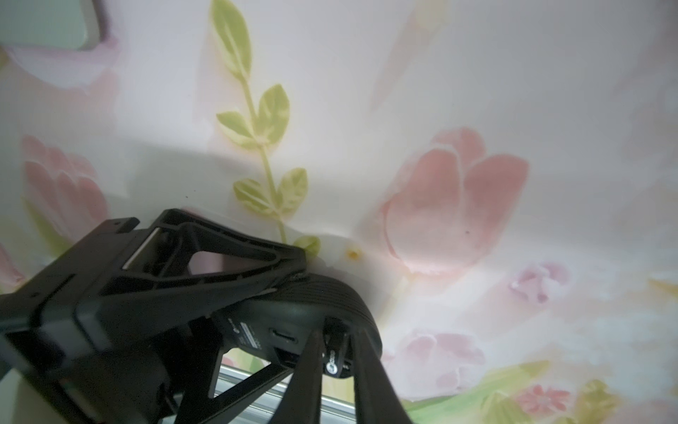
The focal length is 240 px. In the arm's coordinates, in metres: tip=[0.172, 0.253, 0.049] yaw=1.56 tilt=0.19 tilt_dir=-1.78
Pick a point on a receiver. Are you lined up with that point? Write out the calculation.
Receiver: pixel (333, 363)
Going straight down, the gripper lands at: (341, 320)
Error right in the picture ≈ -0.002 m
Error up in the picture ≈ -0.014 m
Picture right, in the arm's axes = (cos(yaw), sin(yaw)) = (cos(1.56), sin(1.56)) = (0.011, 1.000)
Picture up, in the arm's axes = (-sin(yaw), cos(yaw)) = (-1.000, 0.011)
Move = error right · picture right + error up · picture up = -0.002 · (0.011, 1.000) + (-0.014) · (-1.000, 0.011) = (0.014, -0.002) m
Goal = tip + move = (0.172, 0.253) + (0.014, -0.002) = (0.186, 0.251) m
Distance to move = √(0.014² + (-0.002)²) = 0.014 m
Lined up (within 0.02 m)? 0.014 < 0.02, so yes
